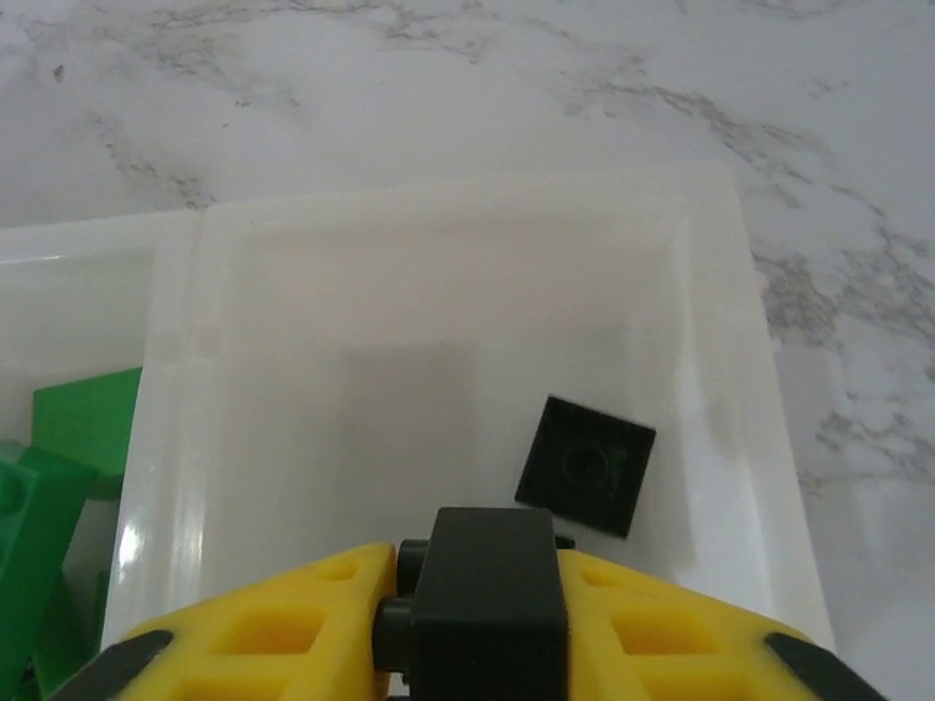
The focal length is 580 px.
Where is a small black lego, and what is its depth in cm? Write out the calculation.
Position in the image: (589, 456)
Edge pixels: (532, 448), (640, 484)
Size in pixels = sqrt((640 - 532)^2 + (484 - 448)^2) = 114 px
Physical size ≈ 3.1 cm
Depth = focal length * physical size / size in pixels = 580 * 3.1 / 114 = 15.8 cm
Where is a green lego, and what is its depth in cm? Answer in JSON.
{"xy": [82, 419], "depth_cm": 16.6}
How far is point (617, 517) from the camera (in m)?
0.156
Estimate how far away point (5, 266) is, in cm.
13.7
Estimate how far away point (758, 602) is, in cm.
10.2
